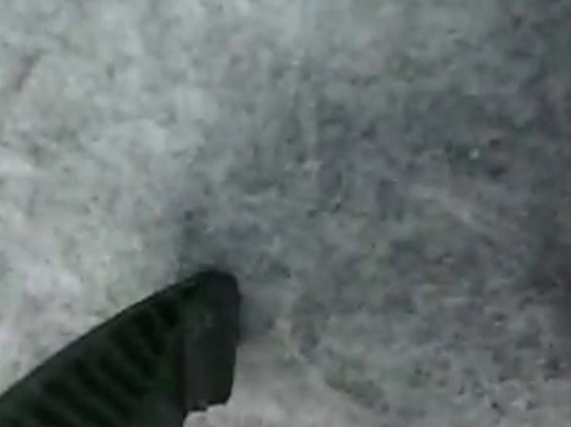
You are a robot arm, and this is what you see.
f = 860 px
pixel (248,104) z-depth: 10.4cm
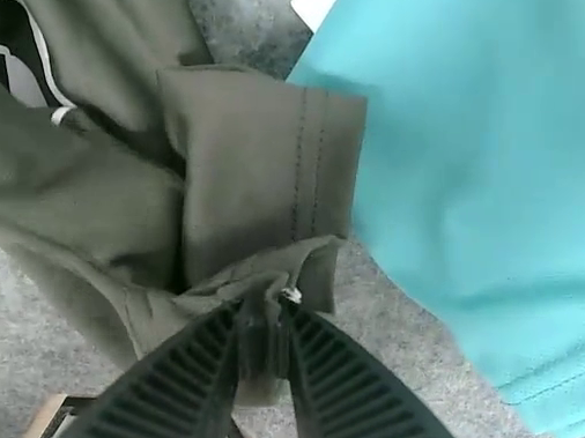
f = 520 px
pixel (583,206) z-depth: 14.5cm
